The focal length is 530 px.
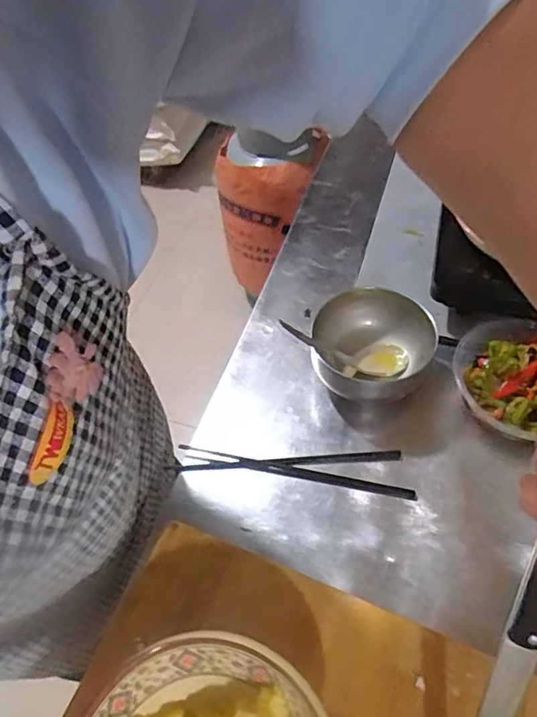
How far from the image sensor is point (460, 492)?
496 mm

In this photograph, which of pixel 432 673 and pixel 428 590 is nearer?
pixel 432 673

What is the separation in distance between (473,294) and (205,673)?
44.6cm

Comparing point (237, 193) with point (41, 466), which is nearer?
point (41, 466)

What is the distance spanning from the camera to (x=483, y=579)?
17.80 inches

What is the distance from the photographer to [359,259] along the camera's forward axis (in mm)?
700

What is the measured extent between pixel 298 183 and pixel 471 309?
0.826 metres

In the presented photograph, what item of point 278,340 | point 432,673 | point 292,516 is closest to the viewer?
point 432,673

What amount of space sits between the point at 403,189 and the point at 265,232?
675mm

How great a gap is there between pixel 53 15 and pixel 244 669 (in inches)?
15.24

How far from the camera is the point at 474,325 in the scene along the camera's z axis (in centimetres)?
58.3

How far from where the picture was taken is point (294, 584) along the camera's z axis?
0.439 m

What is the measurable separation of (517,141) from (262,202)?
1.154 metres

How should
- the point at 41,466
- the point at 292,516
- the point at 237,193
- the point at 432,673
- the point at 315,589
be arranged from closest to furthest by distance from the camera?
the point at 41,466 < the point at 432,673 < the point at 315,589 < the point at 292,516 < the point at 237,193

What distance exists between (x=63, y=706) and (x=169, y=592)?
845 mm

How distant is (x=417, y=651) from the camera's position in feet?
1.329

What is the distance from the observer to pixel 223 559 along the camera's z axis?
0.454m

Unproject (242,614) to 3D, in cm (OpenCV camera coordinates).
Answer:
(-2.2, 21.1, 43.6)

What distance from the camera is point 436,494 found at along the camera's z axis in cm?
49.7

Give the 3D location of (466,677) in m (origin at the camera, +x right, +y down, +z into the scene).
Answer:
(0.147, 0.236, 0.393)

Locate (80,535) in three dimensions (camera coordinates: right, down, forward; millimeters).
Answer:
(-146, 138, 412)

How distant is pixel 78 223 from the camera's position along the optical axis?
257 millimetres

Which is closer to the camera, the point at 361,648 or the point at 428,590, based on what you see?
the point at 361,648
